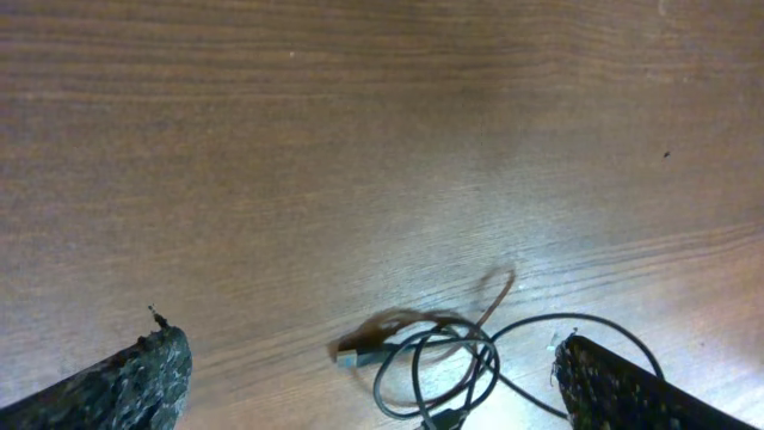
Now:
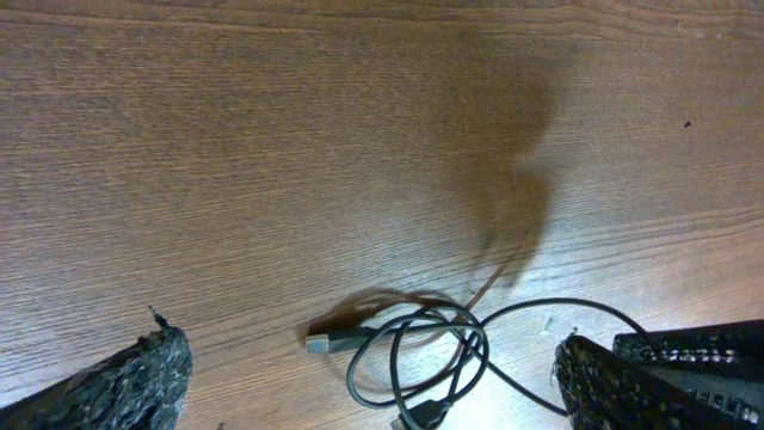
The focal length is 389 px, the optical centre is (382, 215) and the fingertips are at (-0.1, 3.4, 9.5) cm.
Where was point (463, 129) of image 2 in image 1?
[468, 168]
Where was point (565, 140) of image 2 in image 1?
[557, 173]
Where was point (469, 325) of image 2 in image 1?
[481, 340]
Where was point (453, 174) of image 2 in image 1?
[459, 206]
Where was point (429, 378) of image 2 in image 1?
[446, 391]
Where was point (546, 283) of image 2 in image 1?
[549, 301]
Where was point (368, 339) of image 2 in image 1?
[391, 354]
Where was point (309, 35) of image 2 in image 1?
[338, 98]
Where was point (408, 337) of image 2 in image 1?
[426, 352]
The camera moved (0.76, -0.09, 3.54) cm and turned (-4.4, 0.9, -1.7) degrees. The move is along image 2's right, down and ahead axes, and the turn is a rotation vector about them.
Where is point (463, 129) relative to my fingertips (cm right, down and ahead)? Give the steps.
In image 1: (468, 168)
Lens distortion: small
Corrected for the turn = (468, 168) rotated by (4.4, -0.9, 1.7) degrees = (464, 140)
Disparity in y = 140 - 129 = 11 px
Pixels from centre = 140 - 215 = -75 px
Depth = (focal length · move down - pixels from centre · move ahead) / disparity = (389 · (-0.09) - (-75) · 3.54) / 11 = (-35.01 - (-265.5)) / 11 = 230.49 / 11 = 21.0 cm
Right of the camera = (x - centre x) · depth / focal length = (463 - 382) · 21.0 / 389 = 4.4 cm
Down from the camera = (y - centre y) · depth / focal length = (129 - 215) · 21.0 / 389 = -4.6 cm
Offset = (right, down, depth) - fingertips = (4.4, -4.6, 21.0) - (-0.1, 3.4, 9.5) = (4.5, -8.0, 11.5) cm
Would closing now pinch that exact spot? no
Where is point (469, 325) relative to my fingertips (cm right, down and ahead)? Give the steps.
In image 1: (481, 340)
Lens distortion: small
Corrected for the turn = (481, 340) rotated by (4.4, -0.9, 1.7) degrees = (469, 310)
Disparity in y = 310 - 325 = -15 px
Pixels from centre = 310 - 215 = 95 px
Depth = (focal length · move down - pixels from centre · move ahead) / disparity = (389 · (-0.09) - 95 · 3.54) / (-15) = (-35.01 - 336.3) / (-15) = -371.31 / (-15) = 24.8 cm
Right of the camera = (x - centre x) · depth / focal length = (469 - 382) · 24.8 / 389 = 5.5 cm
Down from the camera = (y - centre y) · depth / focal length = (325 - 215) · 24.8 / 389 = 7.0 cm
Offset = (right, down, depth) - fingertips = (5.5, 7.0, 24.8) - (-0.1, 3.4, 9.5) = (5.6, 3.6, 15.3) cm
Would closing now pinch that exact spot? no
